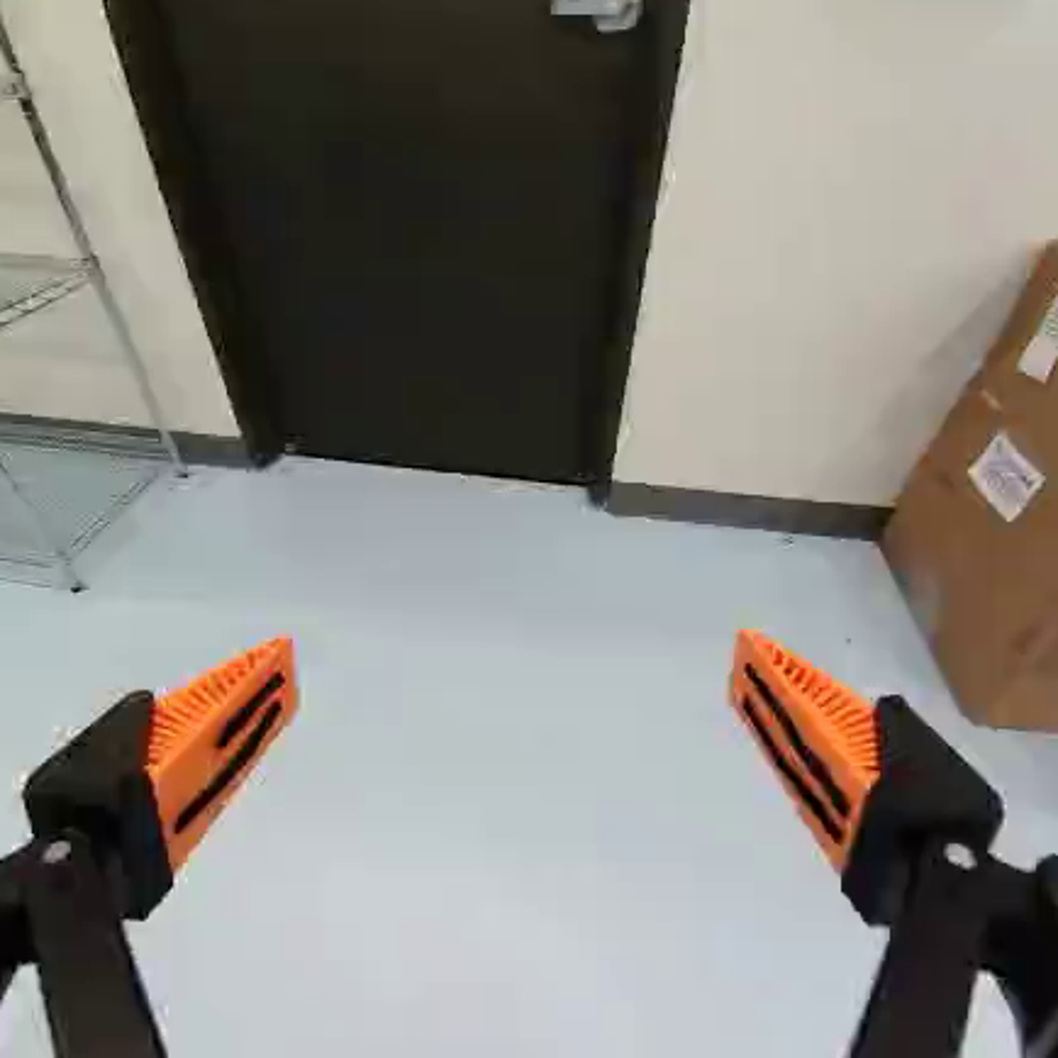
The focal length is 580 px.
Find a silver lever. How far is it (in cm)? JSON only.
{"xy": [613, 3], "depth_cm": 88.5}
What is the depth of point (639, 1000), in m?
0.73
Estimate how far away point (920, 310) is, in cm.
106.8
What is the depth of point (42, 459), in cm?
160.2
